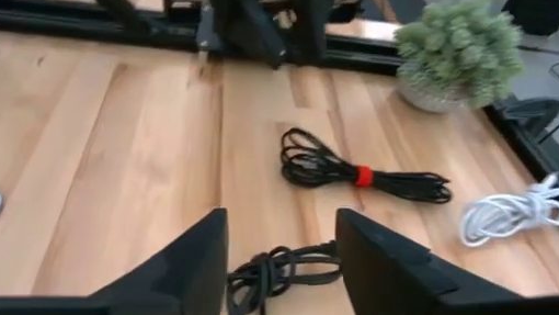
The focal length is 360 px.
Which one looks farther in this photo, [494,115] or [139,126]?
[494,115]

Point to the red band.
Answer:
[360, 175]

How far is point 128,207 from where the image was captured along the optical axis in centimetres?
31.0

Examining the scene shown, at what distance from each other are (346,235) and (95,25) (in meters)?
0.506

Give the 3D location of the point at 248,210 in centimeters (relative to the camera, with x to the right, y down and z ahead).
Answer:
(-3.0, 5.0, 33.7)

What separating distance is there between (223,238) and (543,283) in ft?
1.277

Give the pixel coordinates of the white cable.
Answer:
(513, 213)

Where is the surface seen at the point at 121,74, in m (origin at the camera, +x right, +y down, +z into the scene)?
(-0.202, -0.106, 0.437)

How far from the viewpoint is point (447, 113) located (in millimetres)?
526

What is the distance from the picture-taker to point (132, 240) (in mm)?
290

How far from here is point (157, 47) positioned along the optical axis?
491 mm

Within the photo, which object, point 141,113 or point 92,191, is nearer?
point 92,191

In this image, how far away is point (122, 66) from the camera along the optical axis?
44.8 cm

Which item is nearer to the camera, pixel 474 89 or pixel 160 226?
pixel 160 226

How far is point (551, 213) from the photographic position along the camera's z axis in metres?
0.419

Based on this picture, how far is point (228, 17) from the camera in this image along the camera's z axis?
293 mm

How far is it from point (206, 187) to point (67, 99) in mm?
200

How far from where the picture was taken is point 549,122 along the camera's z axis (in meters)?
0.538

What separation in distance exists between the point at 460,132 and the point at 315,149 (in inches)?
9.51
